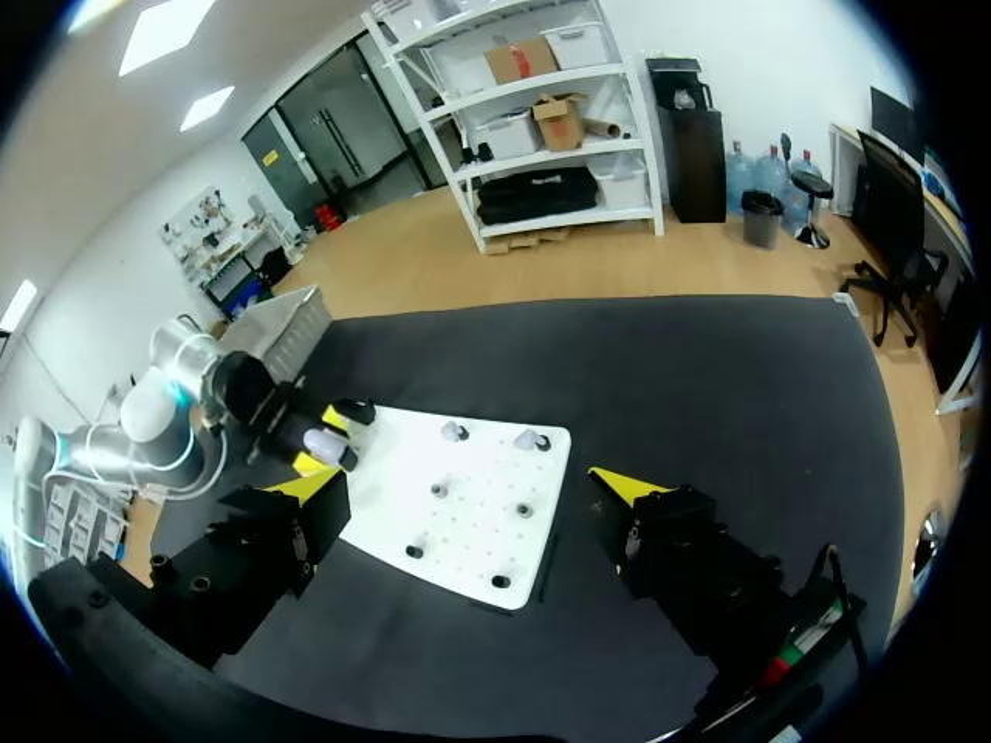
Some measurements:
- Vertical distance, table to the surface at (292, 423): 6 cm
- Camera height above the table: 26 cm
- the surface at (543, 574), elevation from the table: 0 cm
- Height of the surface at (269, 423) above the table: 9 cm
